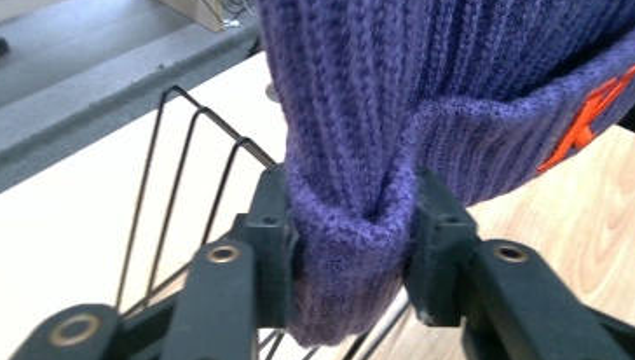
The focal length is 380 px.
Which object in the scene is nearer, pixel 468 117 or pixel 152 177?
pixel 468 117

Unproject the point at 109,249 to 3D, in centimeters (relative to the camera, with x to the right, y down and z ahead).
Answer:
(-18.4, 6.1, 32.8)

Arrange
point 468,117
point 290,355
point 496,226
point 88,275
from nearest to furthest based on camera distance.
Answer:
point 468,117, point 290,355, point 88,275, point 496,226

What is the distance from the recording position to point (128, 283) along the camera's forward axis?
1.016 ft

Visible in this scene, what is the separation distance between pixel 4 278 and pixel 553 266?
47.8cm

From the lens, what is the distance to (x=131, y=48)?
1.502m

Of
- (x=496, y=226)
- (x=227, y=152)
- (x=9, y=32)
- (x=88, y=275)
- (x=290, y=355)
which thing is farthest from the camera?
(x=9, y=32)

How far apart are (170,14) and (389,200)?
190.6 cm

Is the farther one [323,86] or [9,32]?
[9,32]

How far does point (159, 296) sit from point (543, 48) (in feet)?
1.009

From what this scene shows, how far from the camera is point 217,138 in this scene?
1.384ft

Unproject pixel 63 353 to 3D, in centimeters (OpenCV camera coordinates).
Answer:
(-3.4, 2.3, 4.9)

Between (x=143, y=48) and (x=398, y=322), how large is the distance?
157.1 cm

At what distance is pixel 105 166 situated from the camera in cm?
38.5

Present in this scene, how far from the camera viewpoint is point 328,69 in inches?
2.48

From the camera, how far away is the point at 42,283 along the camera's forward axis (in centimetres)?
30.4

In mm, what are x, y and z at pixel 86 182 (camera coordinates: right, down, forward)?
(-232, 3, 371)

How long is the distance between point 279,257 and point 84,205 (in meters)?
0.355

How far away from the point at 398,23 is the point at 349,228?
3.7cm

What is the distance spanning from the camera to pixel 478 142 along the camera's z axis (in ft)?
0.320

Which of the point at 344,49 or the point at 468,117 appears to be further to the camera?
the point at 468,117

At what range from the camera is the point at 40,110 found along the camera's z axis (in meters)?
1.239

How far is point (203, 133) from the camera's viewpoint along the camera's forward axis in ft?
1.395
